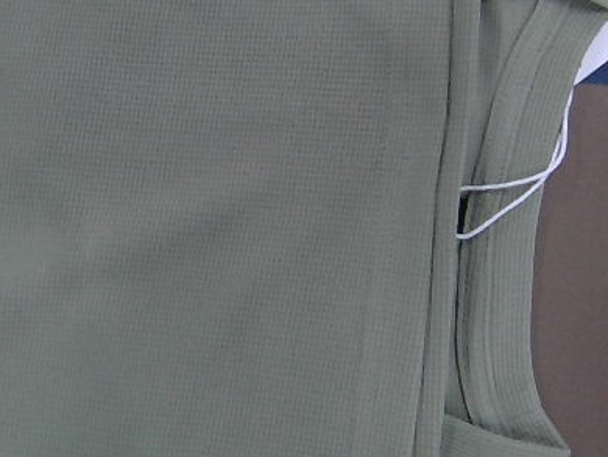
Operator: What distance is pixel (527, 315) from the camera at?
A) 39 cm
B) 20 cm
C) 28 cm
Robot: C) 28 cm
Operator: how far away is pixel (194, 31) from the camera in this shot
A) 27 cm
B) 55 cm
Robot: A) 27 cm
Operator: What's the range from the camera to pixel (153, 311)?
A) 15 cm
B) 28 cm
Robot: B) 28 cm
Operator: how far is pixel (194, 31) from pixel (306, 286) in real life
A) 11 cm
B) 3 cm
C) 19 cm
D) 6 cm
Robot: A) 11 cm
Operator: What's the range from the camera to pixel (30, 24)?
A) 27 cm
B) 90 cm
C) 50 cm
Robot: A) 27 cm
Operator: Tell me how far into the scene pixel (493, 314) sits, measured from the camera.
A) 14 cm
B) 28 cm
C) 55 cm
Robot: B) 28 cm
Operator: What's the distance from my viewpoint to pixel (306, 286)?
A) 28 cm
B) 106 cm
C) 14 cm
D) 54 cm
Robot: A) 28 cm
Operator: How far from the camera would you say pixel (423, 337) is?
A) 28 cm
B) 46 cm
Robot: A) 28 cm
